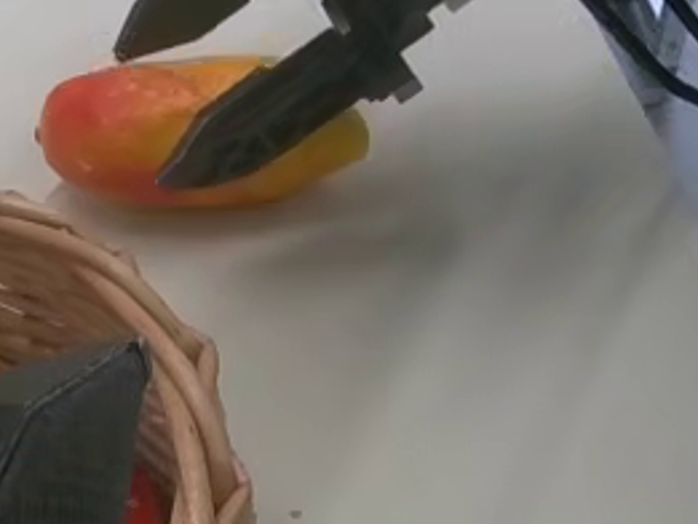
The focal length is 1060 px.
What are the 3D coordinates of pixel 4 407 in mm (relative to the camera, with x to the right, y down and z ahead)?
(-25, 11, 77)

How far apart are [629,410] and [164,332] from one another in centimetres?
15.0

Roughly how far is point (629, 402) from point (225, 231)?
14.2 centimetres

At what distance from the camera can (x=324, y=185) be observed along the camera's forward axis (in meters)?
0.37

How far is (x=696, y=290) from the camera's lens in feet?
1.10

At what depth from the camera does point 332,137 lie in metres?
0.35

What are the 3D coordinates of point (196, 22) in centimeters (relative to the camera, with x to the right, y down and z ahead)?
(-5.0, -8.0, 35.6)

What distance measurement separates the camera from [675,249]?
347mm

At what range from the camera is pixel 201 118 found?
13.16 inches

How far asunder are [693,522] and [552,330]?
0.07 metres

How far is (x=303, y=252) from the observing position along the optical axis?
34.9 cm

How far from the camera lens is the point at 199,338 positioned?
219 mm

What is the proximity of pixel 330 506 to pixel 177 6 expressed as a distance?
0.17 m

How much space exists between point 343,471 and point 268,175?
111mm

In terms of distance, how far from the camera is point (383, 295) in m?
0.34

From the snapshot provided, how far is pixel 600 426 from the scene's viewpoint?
300 mm

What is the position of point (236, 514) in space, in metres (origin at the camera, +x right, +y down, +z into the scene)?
(-0.019, 0.043, 0.177)
